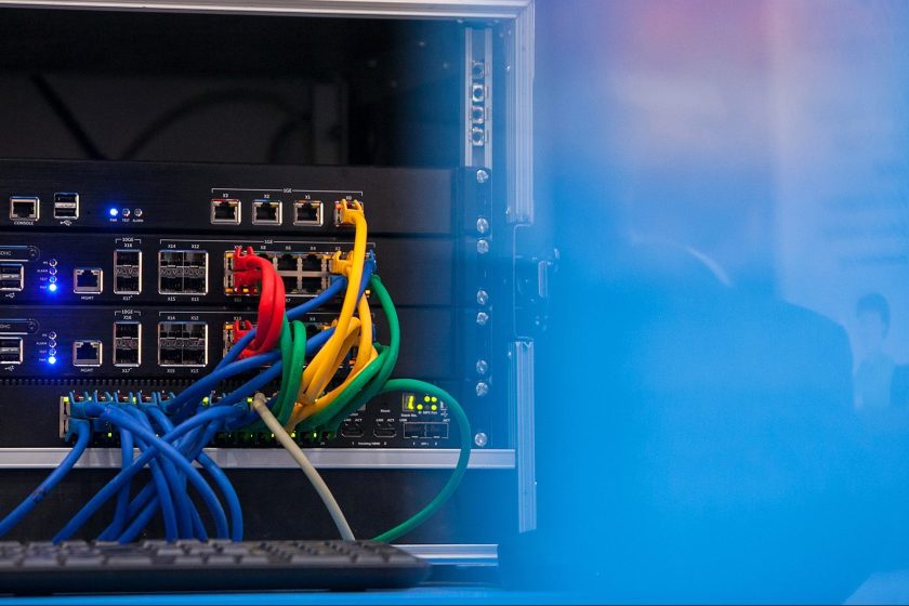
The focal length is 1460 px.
Operator: camera to the metal bracket at column 477, row 97 distance pls
(1) 172.0 cm (2) 97.5 cm (3) 55.2 cm
Robot: (2)
Operator: Guess how far the yellow ethernet cable at column 357, row 368 is from the lens.
(1) 88.8 cm (2) 152.2 cm (3) 260.8 cm
Robot: (1)
Operator: How far is the red ethernet cable at column 266, row 300 from where the picture was taken?
(1) 86.6 cm (2) 224.1 cm (3) 139.3 cm (4) 53.9 cm
Robot: (1)
